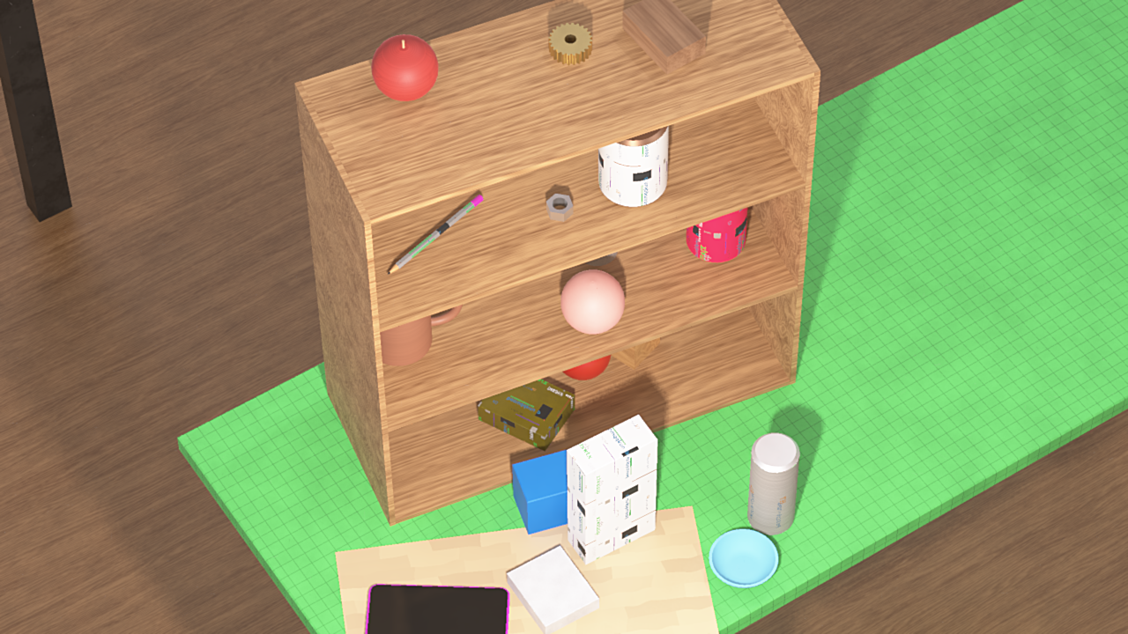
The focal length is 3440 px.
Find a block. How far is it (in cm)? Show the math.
Position in the image: (664, 33)
Edges: (645, 50), (682, 13)
Apparent size = √((682 - 645)² + (50 - 13)²) = 52 px
Actual size ≈ 5.6 cm
Distance = focal length × actual size / apparent size = 3440 × 5.6 / 52 = 370.5 cm
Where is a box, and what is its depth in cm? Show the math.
Position in the image: (529, 412)
Edges: (498, 393), (563, 424)
Apparent size = √((563 - 498)² + (424 - 393)²) = 72 px
Actual size ≈ 8.5 cm
Distance = focal length × actual size / apparent size = 3440 × 8.5 / 72 = 406.1 cm
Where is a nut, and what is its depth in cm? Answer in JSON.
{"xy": [559, 202], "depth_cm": 368.1}
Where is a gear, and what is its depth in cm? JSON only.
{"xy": [570, 44], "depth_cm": 356.2}
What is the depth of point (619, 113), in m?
3.526
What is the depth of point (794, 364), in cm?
397.0
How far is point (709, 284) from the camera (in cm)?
385.0
